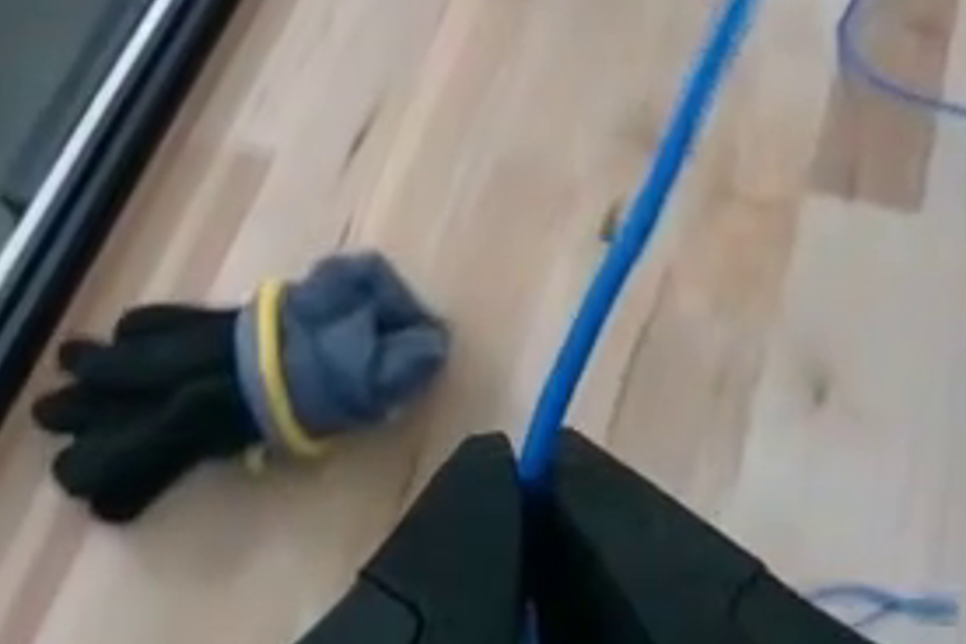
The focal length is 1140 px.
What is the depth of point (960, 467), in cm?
38.8
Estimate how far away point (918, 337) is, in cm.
41.4
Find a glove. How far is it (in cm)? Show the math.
Position in the image: (215, 383)
Opposite edges: (66, 436), (427, 311)
Size in pixels = sqrt((427 - 66)^2 + (436 - 311)^2) = 382 px
Real size: about 13.8 cm
Distance = focal length * real size / size in pixels = 1140 * 13.8 / 382 = 41.2 cm
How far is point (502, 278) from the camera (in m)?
0.45
